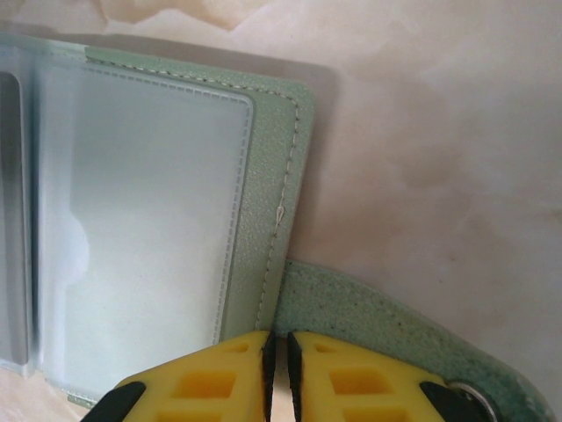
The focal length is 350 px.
Q: Is the surface at (484,30) set back farther from the camera than the surface at (116,247)?
A: No.
Q: What's the distance from my viewpoint to the surface at (247,149)? Report lengths in inches.
A: Roughly 3.1 inches.
Q: Checking: how far is the surface at (320,200) from my camera right now? Report lengths in inches.
A: Roughly 3.2 inches.
Q: how far away is the surface at (409,261) from the camera in this shot
Report lengths in inches.
A: Roughly 3.1 inches.
